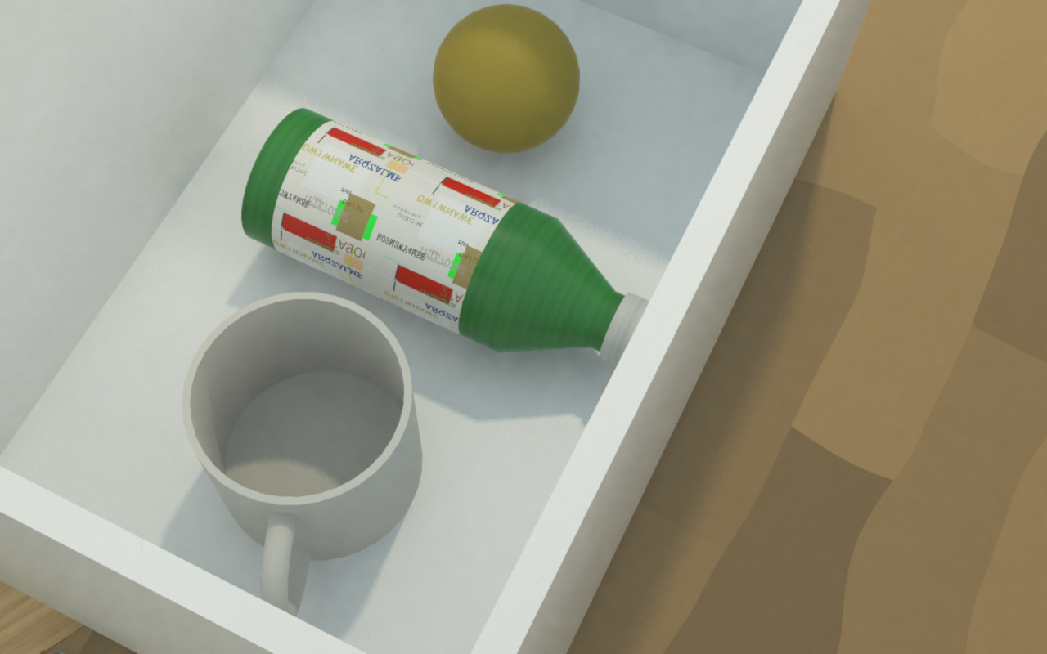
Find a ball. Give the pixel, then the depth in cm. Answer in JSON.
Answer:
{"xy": [506, 78], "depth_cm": 60.1}

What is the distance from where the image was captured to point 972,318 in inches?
24.74

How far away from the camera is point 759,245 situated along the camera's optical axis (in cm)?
61.7

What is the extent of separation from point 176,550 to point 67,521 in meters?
0.225

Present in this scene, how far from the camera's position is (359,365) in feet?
1.933

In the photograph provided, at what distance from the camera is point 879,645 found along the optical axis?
22.29 inches

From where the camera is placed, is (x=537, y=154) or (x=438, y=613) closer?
(x=438, y=613)

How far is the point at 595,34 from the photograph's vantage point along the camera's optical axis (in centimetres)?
68.5

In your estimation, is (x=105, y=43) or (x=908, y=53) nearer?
(x=105, y=43)

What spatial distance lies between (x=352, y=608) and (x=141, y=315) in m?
0.164

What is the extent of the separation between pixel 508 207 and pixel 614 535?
0.145 meters

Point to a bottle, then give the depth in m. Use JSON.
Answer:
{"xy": [431, 241], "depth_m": 0.569}

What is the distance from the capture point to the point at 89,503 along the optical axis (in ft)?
1.909

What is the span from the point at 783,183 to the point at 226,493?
0.257m

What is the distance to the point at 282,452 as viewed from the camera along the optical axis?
23.16 inches

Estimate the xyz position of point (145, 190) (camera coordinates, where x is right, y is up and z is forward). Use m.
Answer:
(-0.165, 0.059, 0.610)

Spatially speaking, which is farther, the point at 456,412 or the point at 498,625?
the point at 456,412

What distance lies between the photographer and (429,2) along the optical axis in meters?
0.692

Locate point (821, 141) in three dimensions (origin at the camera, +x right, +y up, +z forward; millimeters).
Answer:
(142, 89, 666)
